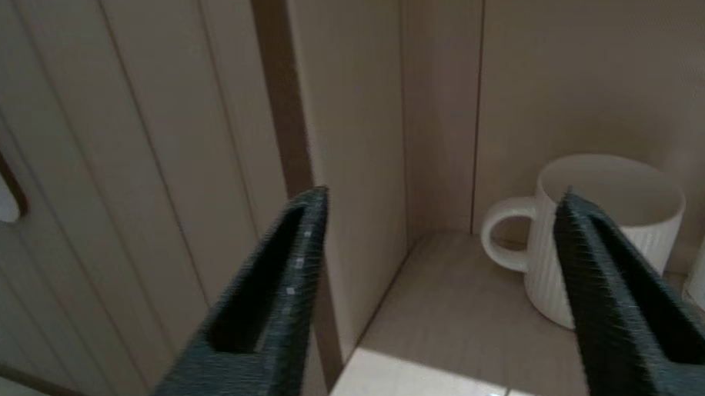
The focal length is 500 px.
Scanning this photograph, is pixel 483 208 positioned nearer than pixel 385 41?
No

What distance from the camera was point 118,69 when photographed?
1.917ft

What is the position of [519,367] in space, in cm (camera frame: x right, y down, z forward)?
(10.9, 11.1, 31.5)

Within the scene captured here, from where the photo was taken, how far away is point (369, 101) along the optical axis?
0.969ft

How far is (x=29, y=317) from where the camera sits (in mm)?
1120

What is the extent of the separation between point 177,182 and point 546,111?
0.465 metres

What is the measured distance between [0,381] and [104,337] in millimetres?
587

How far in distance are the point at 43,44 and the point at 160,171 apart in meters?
0.186

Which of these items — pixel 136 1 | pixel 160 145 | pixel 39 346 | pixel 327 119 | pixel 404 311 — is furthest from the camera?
pixel 39 346

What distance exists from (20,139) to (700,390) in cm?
86.2

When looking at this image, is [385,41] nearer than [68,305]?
Yes

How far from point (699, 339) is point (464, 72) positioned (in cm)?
31.2

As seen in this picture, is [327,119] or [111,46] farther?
[111,46]

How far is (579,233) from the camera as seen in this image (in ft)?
0.336

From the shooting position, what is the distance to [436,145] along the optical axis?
15.63 inches

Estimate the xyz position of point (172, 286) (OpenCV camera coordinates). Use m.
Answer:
(-0.276, 0.138, 0.798)

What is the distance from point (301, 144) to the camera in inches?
9.59

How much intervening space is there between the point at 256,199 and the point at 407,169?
265 mm

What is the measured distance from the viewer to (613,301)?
84 millimetres

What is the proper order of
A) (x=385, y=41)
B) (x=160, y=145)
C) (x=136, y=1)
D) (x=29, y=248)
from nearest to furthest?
1. (x=385, y=41)
2. (x=136, y=1)
3. (x=160, y=145)
4. (x=29, y=248)

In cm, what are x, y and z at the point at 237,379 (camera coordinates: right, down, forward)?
(-1.6, 2.5, 7.0)

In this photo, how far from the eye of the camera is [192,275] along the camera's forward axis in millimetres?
757

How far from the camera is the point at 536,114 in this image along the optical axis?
14.31 inches
